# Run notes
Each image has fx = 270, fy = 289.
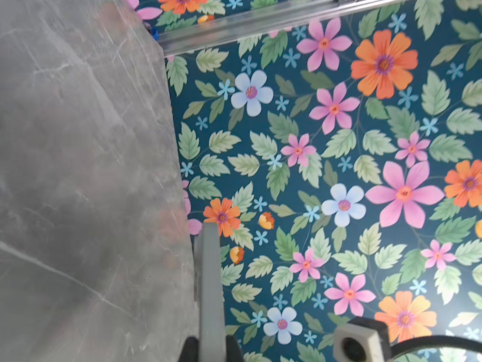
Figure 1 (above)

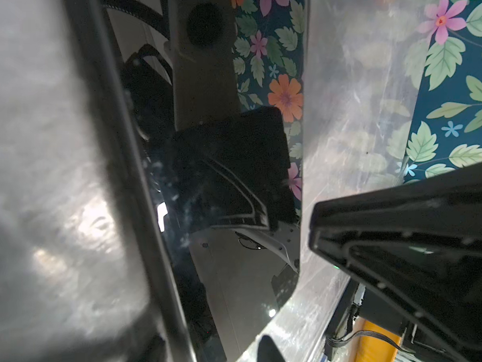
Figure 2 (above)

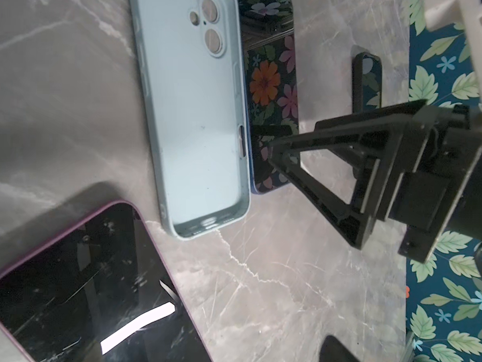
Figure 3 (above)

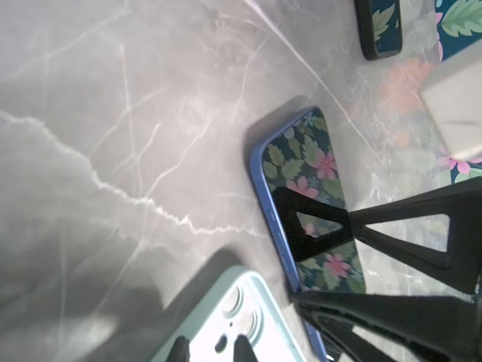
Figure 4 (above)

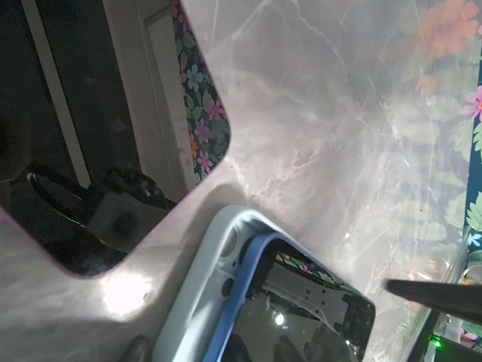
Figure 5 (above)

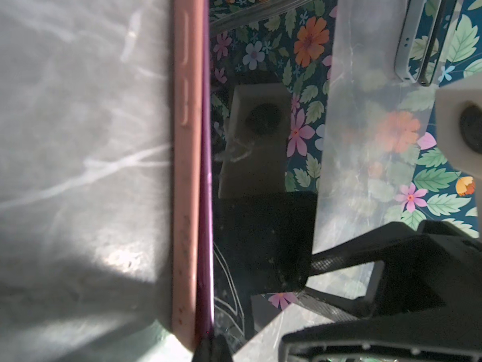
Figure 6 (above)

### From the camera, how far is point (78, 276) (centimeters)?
6.4 centimeters.

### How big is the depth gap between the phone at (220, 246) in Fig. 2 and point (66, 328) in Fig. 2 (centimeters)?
Depth difference is 2.4 centimeters.

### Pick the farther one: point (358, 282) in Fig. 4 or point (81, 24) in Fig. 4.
Point (358, 282) in Fig. 4 is more distant.

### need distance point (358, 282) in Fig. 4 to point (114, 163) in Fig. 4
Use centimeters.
About 16.3 centimeters, straight-line.

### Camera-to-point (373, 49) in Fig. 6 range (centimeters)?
20.9 centimeters, roughly.

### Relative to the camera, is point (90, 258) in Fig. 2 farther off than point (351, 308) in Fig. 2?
No.

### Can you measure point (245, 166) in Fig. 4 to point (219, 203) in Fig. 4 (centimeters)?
2.5 centimeters

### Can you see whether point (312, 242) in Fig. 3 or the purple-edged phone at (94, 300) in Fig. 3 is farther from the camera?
Point (312, 242) in Fig. 3 is further.

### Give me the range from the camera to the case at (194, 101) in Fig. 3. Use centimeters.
Looks like 17.6 centimeters.

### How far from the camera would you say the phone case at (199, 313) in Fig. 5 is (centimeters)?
I'd estimate 10.0 centimeters.

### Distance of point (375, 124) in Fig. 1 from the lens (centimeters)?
57.6 centimeters.

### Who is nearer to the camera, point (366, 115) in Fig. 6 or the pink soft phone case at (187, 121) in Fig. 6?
The pink soft phone case at (187, 121) in Fig. 6, by the look of it.

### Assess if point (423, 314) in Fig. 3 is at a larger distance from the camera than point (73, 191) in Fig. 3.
Yes.

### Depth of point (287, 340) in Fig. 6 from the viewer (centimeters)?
Around 10.4 centimeters.

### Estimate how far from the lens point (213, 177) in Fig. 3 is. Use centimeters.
Roughly 19.0 centimeters.

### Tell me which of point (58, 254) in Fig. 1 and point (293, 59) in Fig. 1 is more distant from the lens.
Point (293, 59) in Fig. 1 is deeper.

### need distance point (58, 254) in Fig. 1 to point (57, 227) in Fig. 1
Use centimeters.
Around 2.0 centimeters.

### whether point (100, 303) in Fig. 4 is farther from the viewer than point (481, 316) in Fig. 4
No.

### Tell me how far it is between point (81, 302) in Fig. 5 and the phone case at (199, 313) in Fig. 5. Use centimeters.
Looks like 4.3 centimeters.

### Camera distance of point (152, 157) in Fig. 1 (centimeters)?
It's 40.7 centimeters away.

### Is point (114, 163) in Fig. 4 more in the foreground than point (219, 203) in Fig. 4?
Yes.

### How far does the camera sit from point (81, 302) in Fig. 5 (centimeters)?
7.5 centimeters or so.

